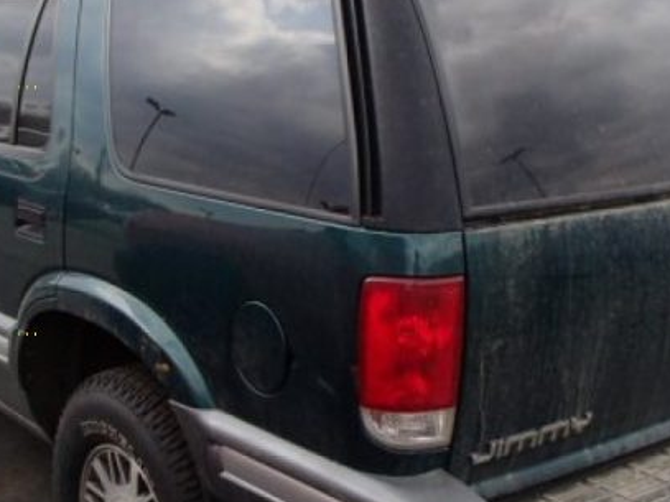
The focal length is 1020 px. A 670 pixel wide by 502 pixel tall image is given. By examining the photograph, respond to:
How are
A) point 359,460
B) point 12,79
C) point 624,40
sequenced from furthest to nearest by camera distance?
point 12,79, point 624,40, point 359,460

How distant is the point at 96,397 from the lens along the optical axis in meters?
2.62

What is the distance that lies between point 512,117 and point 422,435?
68cm

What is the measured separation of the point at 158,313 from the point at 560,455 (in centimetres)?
97

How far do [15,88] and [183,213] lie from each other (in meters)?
1.01

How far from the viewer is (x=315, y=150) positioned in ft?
6.85

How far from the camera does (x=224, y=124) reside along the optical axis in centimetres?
232

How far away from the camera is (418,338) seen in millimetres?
1921

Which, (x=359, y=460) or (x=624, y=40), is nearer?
(x=359, y=460)

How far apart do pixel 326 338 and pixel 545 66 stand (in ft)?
2.56

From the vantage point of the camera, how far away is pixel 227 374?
223 cm

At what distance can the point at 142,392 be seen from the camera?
252cm

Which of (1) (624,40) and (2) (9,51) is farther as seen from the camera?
(2) (9,51)

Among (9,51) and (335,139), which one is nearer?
(335,139)

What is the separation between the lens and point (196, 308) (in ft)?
7.47

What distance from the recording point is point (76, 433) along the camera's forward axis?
2.72 m

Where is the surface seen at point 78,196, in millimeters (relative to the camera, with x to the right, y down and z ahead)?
(-668, -141, 2661)

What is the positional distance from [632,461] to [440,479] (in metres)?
0.63

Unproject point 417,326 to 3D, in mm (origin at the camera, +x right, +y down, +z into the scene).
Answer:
(155, 143, 1916)

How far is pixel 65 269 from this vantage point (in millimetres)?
2724

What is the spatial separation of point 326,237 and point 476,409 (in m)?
0.45

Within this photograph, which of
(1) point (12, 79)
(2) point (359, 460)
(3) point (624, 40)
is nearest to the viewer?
(2) point (359, 460)

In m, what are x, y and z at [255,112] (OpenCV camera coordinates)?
(-0.17, -0.30, 2.25)
